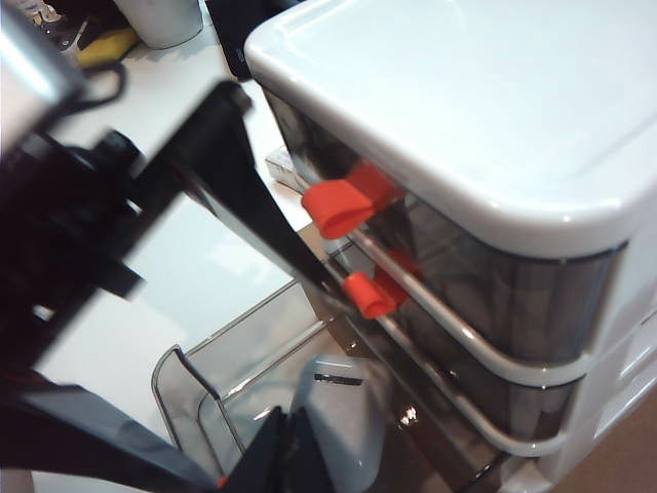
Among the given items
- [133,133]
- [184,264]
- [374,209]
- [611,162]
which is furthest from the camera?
[133,133]

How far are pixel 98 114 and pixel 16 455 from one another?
0.728 m

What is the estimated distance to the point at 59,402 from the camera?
15.2 cm

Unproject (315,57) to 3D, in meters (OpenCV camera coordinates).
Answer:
(-0.005, -0.054, 0.134)

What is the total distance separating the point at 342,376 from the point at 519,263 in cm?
13.3

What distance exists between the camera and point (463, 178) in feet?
0.293

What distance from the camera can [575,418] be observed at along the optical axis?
14.4cm

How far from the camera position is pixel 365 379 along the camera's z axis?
8.18 inches

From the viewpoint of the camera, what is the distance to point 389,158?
0.105 m

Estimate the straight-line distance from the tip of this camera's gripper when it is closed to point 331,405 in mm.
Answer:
109

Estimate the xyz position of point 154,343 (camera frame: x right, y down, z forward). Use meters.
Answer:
(-0.155, 0.085, 0.403)

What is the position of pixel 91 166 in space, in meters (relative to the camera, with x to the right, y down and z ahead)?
(-0.086, -0.028, 0.166)

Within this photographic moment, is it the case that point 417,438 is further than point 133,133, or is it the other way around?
point 133,133

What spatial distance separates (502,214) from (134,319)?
410mm

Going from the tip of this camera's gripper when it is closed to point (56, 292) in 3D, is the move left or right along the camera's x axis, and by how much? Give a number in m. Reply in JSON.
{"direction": "left", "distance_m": 0.086}

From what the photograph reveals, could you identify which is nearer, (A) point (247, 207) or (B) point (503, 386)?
(B) point (503, 386)

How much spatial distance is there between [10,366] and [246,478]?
0.404ft

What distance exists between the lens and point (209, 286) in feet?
1.422

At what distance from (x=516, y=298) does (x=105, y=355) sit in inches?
15.62

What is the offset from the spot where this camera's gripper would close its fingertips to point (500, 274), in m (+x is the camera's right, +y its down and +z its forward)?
(0.044, -0.031, 0.004)

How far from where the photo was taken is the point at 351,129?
114mm

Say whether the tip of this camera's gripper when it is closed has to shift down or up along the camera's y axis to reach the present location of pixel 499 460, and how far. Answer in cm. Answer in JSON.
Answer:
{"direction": "down", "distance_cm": 4.5}

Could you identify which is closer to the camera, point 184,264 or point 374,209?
point 374,209

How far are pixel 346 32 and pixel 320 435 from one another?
15.2 cm

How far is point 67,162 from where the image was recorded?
158 mm

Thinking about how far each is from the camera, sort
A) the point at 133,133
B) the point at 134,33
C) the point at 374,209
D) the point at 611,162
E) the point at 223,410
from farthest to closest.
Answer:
the point at 134,33 > the point at 133,133 > the point at 223,410 > the point at 374,209 > the point at 611,162

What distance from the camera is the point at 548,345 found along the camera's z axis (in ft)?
0.359
